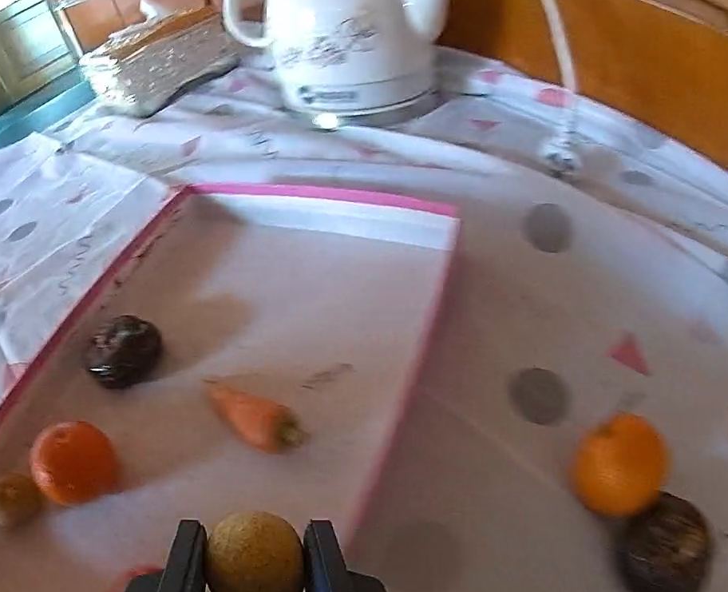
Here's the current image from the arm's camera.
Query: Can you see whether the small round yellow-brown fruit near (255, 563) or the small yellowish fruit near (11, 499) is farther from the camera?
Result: the small yellowish fruit
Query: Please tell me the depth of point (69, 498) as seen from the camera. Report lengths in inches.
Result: 6.6 inches
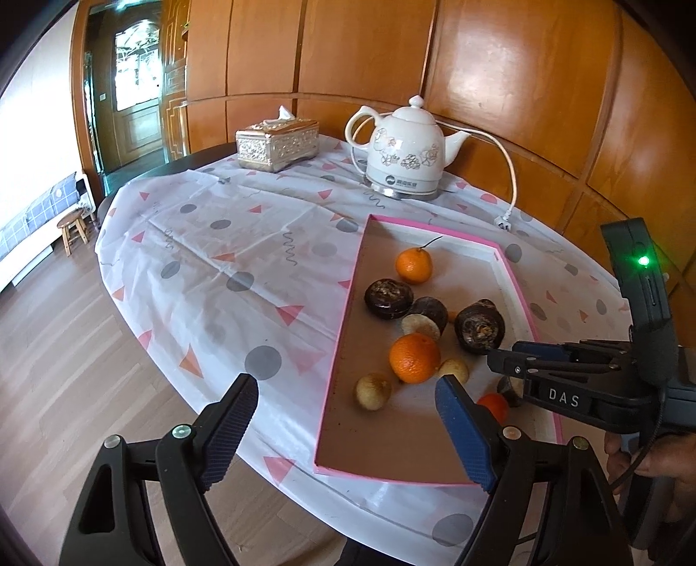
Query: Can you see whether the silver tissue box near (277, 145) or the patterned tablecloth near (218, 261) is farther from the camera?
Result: the silver tissue box
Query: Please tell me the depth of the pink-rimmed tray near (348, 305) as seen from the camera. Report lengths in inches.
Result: 8.8 inches
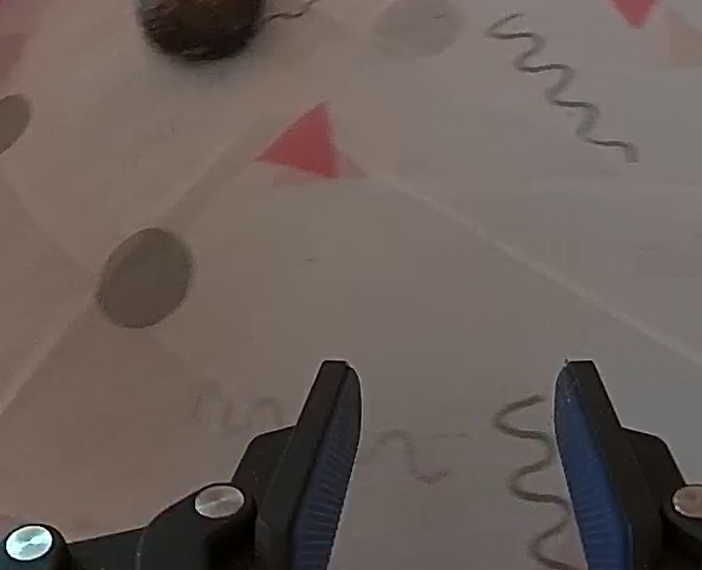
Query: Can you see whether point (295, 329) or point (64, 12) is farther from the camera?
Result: point (64, 12)
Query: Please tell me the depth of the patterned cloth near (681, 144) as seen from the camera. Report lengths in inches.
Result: 6.8 inches
